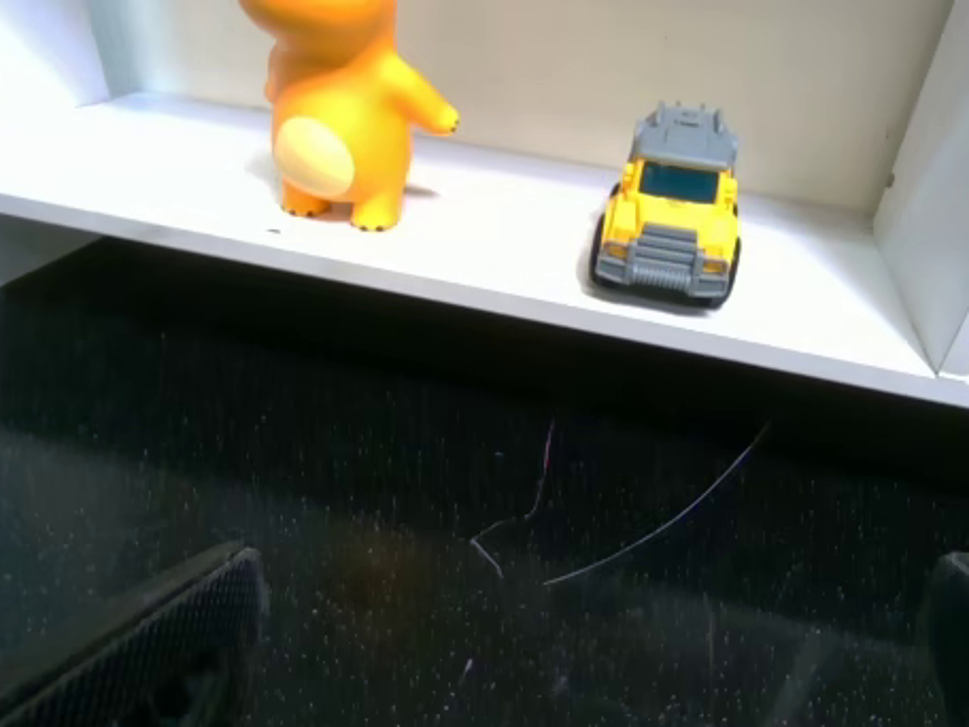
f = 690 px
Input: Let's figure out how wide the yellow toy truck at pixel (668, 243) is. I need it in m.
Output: 0.052
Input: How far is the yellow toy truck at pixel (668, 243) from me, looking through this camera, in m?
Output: 0.282
